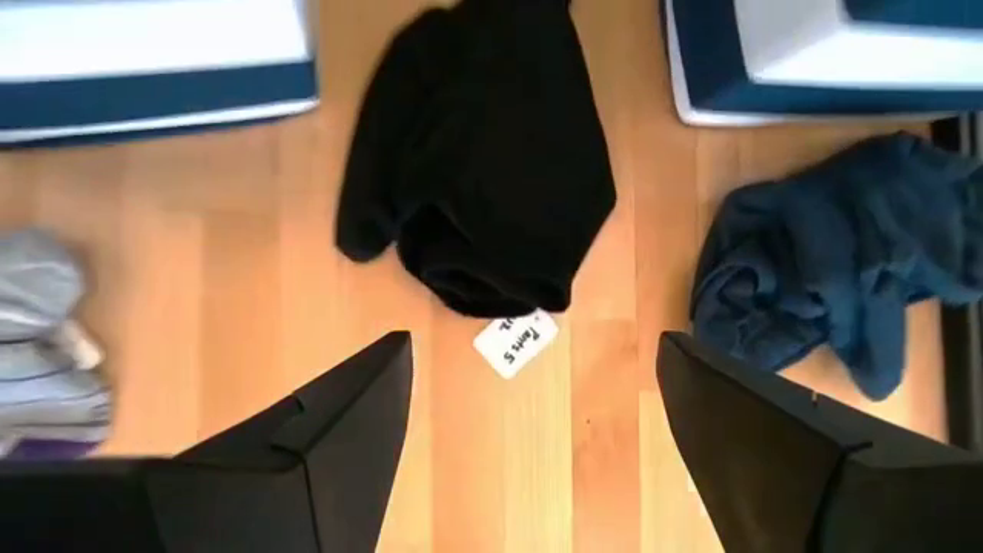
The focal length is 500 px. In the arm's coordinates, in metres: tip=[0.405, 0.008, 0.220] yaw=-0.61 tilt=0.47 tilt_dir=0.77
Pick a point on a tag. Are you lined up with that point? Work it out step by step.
Tag: pixel (515, 341)
Spot straight below the gripper: (474, 340)
Gap right in the image ≈ 0.028 m
Gap up in the image ≈ -0.001 m
Image right, in the arm's axes = (cos(yaw), sin(yaw)) = (cos(-0.61), sin(-0.61)) = (0.820, -0.573)
Image up, in the arm's axes = (-sin(yaw), cos(yaw)) = (0.573, 0.820)
Move = gap right × image right + gap up × image up = 0.028 × (0.820, -0.573) + (-0.001) × (0.573, 0.820) = (0.022, -0.017) m
Target = tip + move = (0.405, 0.008) + (0.022, -0.017) = (0.427, -0.009) m
Length of the move = √(0.022² + (-0.017)²) = 0.028 m
Lined up (within 0.02 m)? 0.028 ≥ 0.02, so no
